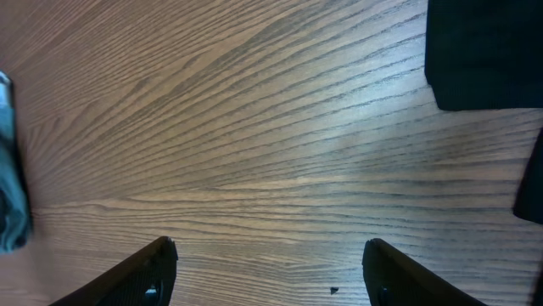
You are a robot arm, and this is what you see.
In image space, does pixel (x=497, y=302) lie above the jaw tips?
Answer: Nope.
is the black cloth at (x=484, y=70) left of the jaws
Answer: Nope.
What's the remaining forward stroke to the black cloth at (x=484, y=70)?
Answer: 8.4cm.
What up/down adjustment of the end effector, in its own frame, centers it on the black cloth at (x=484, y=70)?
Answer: 4.9cm up.
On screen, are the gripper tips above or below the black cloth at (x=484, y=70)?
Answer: Below.
